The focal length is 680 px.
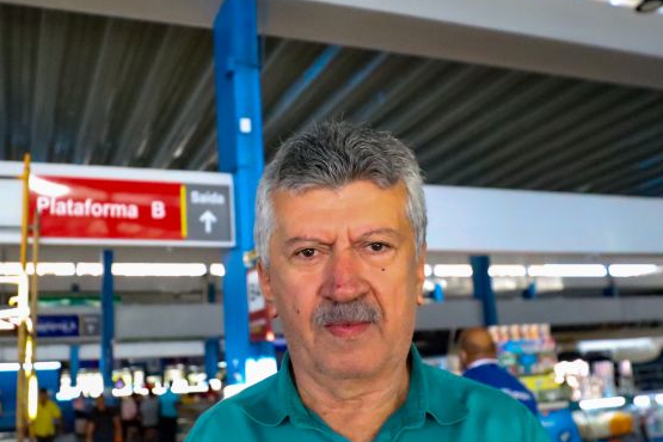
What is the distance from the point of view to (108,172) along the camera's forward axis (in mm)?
5006

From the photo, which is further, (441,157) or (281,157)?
(441,157)

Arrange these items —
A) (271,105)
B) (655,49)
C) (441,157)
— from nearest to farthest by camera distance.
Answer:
(655,49), (271,105), (441,157)

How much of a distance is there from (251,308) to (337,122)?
3.66 m

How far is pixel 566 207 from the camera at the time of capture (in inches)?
283

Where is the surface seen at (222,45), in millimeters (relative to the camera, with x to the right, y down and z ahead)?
(-864, -1391, 5317)

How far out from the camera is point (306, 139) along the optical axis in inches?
47.0

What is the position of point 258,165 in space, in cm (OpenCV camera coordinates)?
(-55, -42, 509)

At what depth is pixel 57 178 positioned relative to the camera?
186 inches

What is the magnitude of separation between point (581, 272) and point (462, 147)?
271 inches

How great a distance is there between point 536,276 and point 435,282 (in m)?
2.76

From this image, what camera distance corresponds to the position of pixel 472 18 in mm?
5831

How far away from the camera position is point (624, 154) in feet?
38.2

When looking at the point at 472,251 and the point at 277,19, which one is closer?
the point at 277,19

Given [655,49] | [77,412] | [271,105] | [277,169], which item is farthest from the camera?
[77,412]

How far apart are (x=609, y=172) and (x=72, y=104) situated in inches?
369

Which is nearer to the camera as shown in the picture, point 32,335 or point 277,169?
point 277,169

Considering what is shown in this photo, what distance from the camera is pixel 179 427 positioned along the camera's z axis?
584 inches

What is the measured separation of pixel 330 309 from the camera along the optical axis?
1112mm

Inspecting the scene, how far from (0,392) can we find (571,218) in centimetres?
1571

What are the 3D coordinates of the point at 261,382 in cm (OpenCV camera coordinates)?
(-13, 31, 128)

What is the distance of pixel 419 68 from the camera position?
311 inches

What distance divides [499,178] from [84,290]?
9.97m
